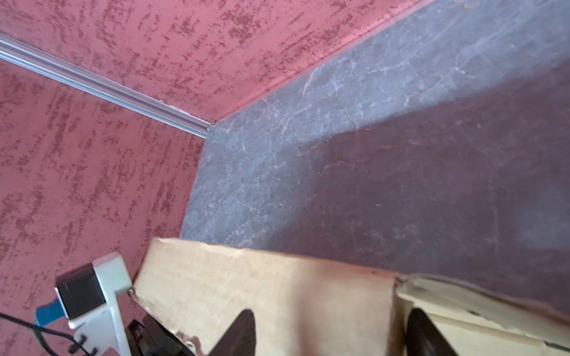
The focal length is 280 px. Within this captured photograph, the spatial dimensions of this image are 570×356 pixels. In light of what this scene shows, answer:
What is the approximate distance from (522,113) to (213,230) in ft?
1.72

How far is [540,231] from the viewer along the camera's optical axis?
6.52 inches

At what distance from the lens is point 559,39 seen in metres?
0.18

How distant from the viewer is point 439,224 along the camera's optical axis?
22.3 centimetres

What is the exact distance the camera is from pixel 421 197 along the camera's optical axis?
241mm

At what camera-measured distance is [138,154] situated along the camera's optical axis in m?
0.77

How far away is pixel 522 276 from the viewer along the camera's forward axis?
0.554 ft

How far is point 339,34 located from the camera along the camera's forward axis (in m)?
0.41

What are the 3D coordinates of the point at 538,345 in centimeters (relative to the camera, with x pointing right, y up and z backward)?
(15.3, -9.5, -15.6)

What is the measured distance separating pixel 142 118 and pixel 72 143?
150 mm

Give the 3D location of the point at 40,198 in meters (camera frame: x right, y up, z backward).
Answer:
(-0.488, -0.037, -0.664)

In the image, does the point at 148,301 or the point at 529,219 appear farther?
the point at 148,301

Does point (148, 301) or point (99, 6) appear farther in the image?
point (99, 6)

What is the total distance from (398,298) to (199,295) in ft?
0.43

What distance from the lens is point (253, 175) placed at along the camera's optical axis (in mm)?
515

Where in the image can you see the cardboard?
[321,295]

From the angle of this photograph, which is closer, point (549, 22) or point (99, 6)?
point (549, 22)

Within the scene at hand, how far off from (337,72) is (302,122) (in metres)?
0.09
